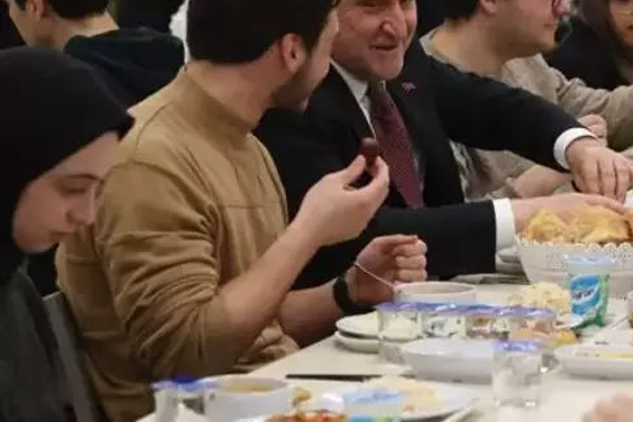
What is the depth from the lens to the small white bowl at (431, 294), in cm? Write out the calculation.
Edge pixels: (394, 291), (477, 293)
True span across the view ≈ 13.7 cm
Span in the image = √((477 − 394)² + (293 − 291)²) = 83 px
Focal length ≈ 3020 px
Depth = focal length × true span ÷ span in the image = 3020 × 13.7 ÷ 83 = 498.5 cm
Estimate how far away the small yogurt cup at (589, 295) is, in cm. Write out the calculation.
Edge pixels: (589, 256), (589, 325)
True span across the view ≈ 11.2 cm
Span in the image = 325 − 256 = 69 px
Depth = focal length × true span ÷ span in the image = 3020 × 11.2 ÷ 69 = 490.2 cm
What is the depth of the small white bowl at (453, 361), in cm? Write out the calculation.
Edge pixels: (401, 356), (494, 362)
True span across the view ≈ 13.4 cm
Span in the image = √((494 − 401)² + (362 − 356)²) = 93 px
Depth = focal length × true span ÷ span in the image = 3020 × 13.4 ÷ 93 = 435.1 cm
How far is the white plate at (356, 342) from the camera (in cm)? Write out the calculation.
Edge pixels: (333, 339), (379, 347)
True span across the view ≈ 7.4 cm
Span in the image = √((379 − 333)² + (347 − 339)²) = 47 px
Depth = focal length × true span ÷ span in the image = 3020 × 7.4 ÷ 47 = 475.5 cm
